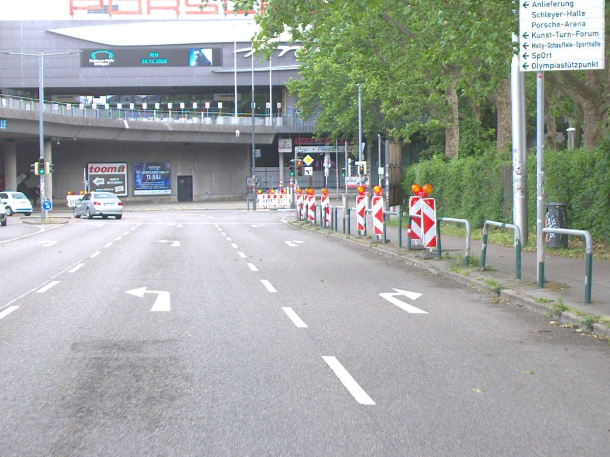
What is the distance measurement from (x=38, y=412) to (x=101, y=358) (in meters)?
3.20

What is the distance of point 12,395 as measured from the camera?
10843mm

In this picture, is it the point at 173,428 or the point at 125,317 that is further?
the point at 125,317

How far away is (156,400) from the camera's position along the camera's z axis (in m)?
10.6

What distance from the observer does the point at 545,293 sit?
2143 centimetres

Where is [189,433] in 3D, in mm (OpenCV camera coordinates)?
(-715, 1266, 9243)

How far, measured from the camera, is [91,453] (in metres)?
8.61

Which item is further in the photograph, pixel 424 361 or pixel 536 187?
pixel 536 187

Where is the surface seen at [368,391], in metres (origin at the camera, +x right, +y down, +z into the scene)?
(0.48, 1.22, 11.22)

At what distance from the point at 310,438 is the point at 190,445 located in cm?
80

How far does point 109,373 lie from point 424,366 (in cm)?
275

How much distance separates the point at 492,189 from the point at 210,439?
3776 centimetres

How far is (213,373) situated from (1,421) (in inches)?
109

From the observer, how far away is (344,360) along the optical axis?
43.8 feet

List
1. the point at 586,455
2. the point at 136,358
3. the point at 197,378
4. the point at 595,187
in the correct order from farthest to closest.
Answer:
the point at 595,187, the point at 136,358, the point at 197,378, the point at 586,455

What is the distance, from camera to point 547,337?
627 inches

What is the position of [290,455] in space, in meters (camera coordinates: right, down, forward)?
(-0.09, 1.29, 8.57)

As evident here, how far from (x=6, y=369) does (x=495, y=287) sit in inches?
475

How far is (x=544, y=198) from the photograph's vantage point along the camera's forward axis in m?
39.5

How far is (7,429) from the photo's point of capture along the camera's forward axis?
9.39 meters

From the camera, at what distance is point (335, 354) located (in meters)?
13.9

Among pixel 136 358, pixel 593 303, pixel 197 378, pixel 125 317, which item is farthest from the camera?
pixel 593 303

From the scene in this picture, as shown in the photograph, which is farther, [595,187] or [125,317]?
[595,187]
